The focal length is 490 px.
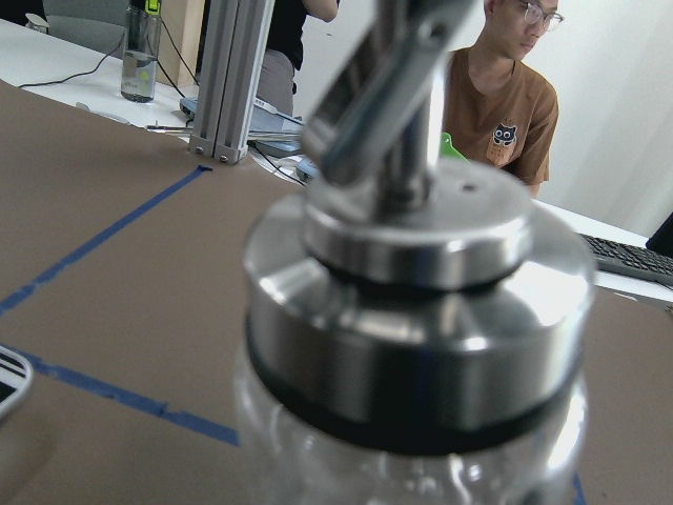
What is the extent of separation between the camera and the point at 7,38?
1.20 m

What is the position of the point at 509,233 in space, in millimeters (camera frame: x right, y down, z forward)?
(96, -10, 272)

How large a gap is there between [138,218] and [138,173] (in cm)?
10.3

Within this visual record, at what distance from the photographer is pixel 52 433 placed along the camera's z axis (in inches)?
9.81

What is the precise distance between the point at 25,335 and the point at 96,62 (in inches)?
45.01

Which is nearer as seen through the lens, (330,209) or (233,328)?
(330,209)

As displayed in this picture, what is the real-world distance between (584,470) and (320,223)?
0.26 metres

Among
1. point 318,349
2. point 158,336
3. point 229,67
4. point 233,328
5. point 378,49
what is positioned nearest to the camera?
point 378,49

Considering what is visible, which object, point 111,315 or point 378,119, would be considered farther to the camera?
point 111,315

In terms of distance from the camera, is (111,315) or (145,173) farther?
(145,173)

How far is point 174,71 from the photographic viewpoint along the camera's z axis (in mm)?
1223

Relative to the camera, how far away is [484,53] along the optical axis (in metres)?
1.40

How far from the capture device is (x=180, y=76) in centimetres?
123.0

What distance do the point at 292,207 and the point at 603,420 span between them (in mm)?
304

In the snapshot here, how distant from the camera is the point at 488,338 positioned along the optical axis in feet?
0.78

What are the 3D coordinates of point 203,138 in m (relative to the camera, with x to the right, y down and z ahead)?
(-0.167, -0.140, 0.605)

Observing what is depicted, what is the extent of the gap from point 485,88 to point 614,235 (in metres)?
0.54

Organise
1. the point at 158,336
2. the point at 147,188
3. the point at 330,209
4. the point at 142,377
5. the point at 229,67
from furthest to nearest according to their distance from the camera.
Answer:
the point at 229,67, the point at 147,188, the point at 158,336, the point at 142,377, the point at 330,209

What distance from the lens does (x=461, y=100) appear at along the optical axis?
1.42m

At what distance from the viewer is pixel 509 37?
4.457 feet

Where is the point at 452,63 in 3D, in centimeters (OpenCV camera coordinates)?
(34.0, -55.5, 144.1)

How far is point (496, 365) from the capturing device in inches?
9.46
